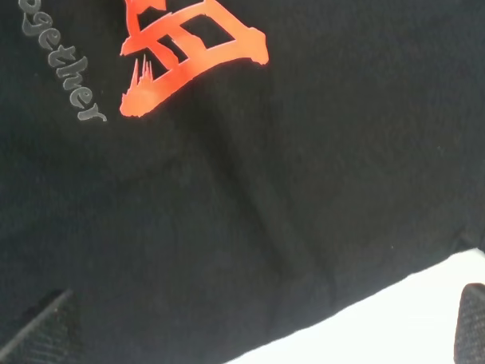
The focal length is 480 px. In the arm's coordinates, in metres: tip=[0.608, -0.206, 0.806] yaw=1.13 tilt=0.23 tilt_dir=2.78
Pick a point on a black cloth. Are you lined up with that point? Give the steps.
Black cloth: pixel (213, 223)
Spot straight below the gripper: (267, 213)
Error right in the picture: about -0.023 m
Error up in the picture: about -0.004 m
Picture right, in the arm's axes = (cos(yaw), sin(yaw)) = (cos(1.13), sin(1.13)) = (0.427, 0.904)
Picture up, in the arm's axes = (-sin(yaw), cos(yaw)) = (-0.904, 0.427)
Move = error right * picture right + error up * picture up = -0.023 * (0.427, 0.904) + (-0.004) * (-0.904, 0.427) = (-0.006, -0.023) m
Target = tip + move = (0.608, -0.206) + (-0.006, -0.023) = (0.602, -0.229) m
Distance to move = sqrt((-0.006)^2 + (-0.023)^2) = 0.024 m
Lined up (within 0.02 m)? 0.024 >= 0.02, so no
